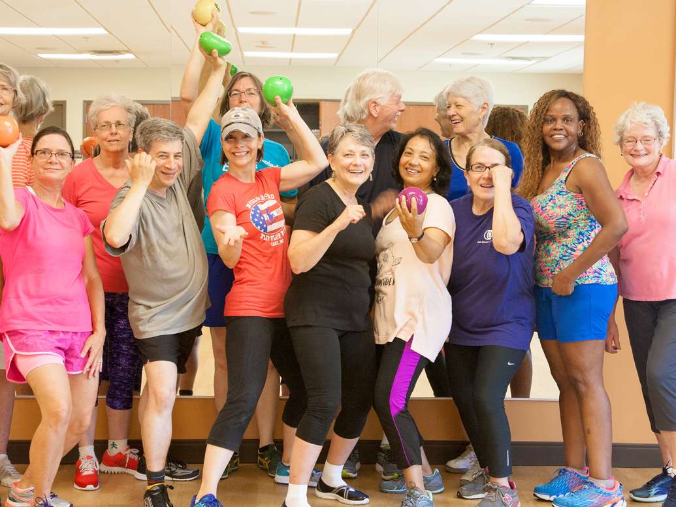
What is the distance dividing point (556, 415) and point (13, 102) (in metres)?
2.91

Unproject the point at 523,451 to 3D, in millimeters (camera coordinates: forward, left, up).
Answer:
(3655, -897, -960)

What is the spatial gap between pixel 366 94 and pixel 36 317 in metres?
1.63

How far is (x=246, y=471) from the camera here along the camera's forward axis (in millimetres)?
3485

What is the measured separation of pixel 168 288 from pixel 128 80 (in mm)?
1181

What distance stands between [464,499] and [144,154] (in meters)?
1.93

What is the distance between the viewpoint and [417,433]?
114 inches

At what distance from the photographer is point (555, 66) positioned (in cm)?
352

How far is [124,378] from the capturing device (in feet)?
10.8

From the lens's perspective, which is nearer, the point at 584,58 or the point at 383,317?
the point at 383,317

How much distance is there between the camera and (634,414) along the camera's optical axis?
3.65 metres

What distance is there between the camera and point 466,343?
2.94 m

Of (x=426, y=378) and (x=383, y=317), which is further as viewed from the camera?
(x=426, y=378)

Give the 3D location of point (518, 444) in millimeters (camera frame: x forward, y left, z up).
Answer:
(3654, -872, -925)

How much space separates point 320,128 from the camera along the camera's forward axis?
3.54 m

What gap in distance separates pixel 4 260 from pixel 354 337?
1307 millimetres

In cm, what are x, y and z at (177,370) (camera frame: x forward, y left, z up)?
(288, 62, -45)

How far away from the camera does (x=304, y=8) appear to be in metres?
3.51

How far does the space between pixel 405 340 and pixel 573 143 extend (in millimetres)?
1073

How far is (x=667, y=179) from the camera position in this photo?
309 centimetres
